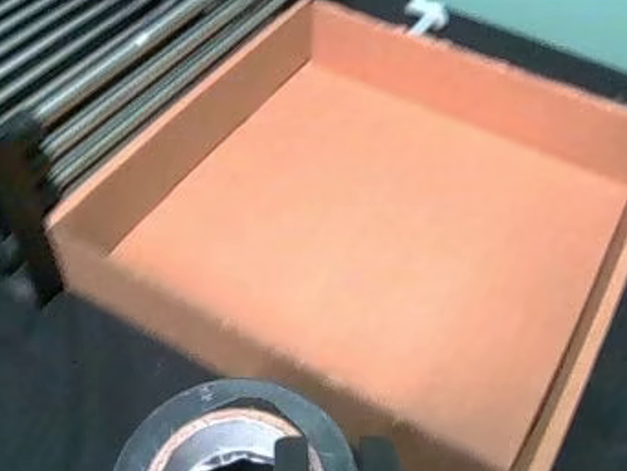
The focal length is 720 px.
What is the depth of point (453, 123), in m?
0.382
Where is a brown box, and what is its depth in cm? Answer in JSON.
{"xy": [384, 220], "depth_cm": 33.2}
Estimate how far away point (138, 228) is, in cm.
32.5
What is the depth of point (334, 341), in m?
0.288
